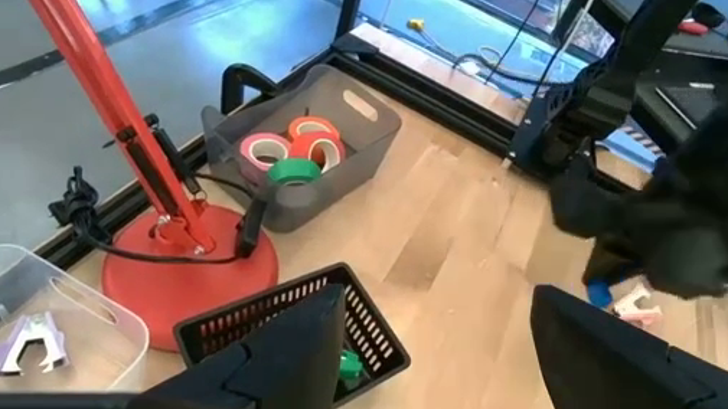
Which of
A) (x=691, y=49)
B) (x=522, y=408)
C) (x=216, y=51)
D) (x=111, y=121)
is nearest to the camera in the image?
(x=111, y=121)

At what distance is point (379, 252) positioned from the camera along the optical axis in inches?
20.48

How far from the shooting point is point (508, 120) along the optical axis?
2.427 feet

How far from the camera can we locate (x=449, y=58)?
2.680m

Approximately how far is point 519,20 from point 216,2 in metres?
1.951

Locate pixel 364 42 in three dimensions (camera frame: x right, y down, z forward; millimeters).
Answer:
(2, -267, 783)

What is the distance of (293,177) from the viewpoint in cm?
48.4

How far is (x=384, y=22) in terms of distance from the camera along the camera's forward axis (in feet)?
9.022

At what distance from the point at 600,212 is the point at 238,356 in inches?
15.67

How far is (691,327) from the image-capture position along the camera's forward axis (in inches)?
22.14

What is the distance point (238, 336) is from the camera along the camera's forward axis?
1.317 ft

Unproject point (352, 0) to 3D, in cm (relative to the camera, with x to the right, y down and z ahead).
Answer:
(-4.9, -93.4, 218.0)

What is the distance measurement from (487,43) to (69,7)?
2.928 metres

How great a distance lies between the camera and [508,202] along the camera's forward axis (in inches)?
25.00

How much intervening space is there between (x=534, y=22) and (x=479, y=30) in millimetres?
473

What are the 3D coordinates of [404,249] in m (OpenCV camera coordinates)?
(0.047, 0.052, 0.533)

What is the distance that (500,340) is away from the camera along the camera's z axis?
1.577ft

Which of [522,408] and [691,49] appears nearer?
[522,408]

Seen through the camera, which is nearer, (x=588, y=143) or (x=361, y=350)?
(x=361, y=350)

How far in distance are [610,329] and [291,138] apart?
51.8 cm

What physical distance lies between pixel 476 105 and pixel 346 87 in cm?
25.1

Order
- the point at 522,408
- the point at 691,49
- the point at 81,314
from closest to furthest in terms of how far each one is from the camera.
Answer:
the point at 81,314
the point at 522,408
the point at 691,49

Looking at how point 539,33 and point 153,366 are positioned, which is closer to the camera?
point 153,366
